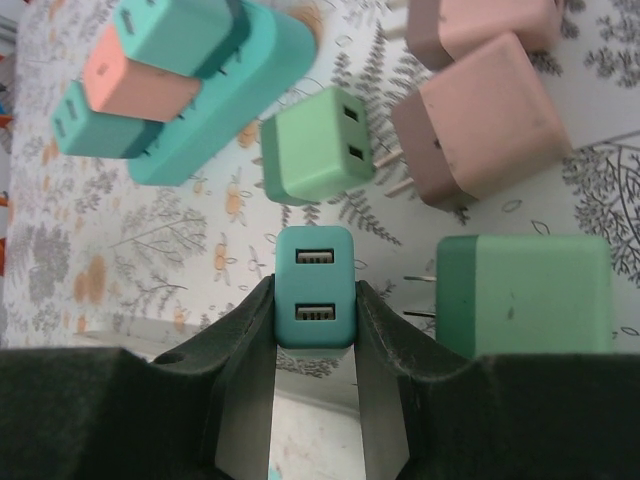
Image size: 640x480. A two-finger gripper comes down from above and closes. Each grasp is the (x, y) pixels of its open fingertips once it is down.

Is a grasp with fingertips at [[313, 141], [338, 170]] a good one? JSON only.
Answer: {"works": false, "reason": "too_narrow"}

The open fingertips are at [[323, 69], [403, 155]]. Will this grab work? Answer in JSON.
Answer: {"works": false, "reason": "slips"}

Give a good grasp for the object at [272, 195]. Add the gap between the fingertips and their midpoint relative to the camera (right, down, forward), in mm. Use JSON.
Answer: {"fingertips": [[281, 216], [374, 82]], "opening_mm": 78, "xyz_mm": [1, -40, 186]}

